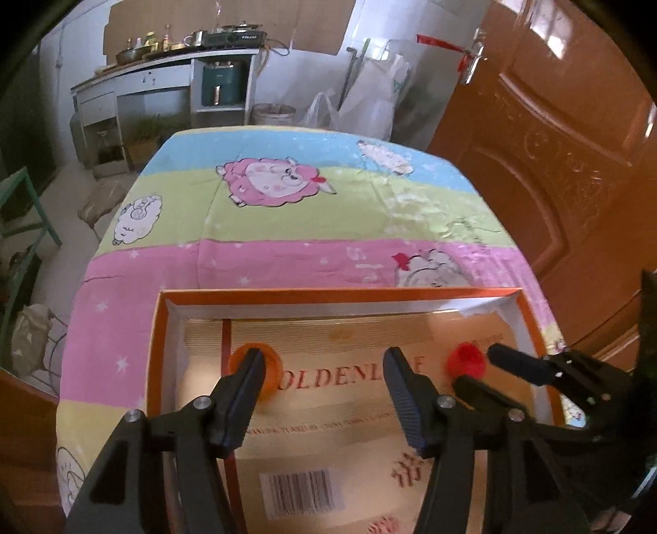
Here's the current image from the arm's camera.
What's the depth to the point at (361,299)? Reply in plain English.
Roughly 159 millimeters.

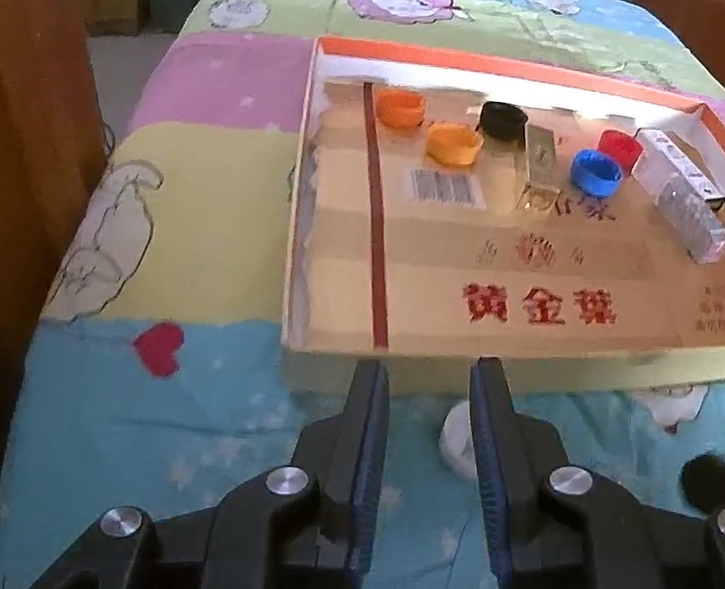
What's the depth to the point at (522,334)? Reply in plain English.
Roughly 228 millimeters.

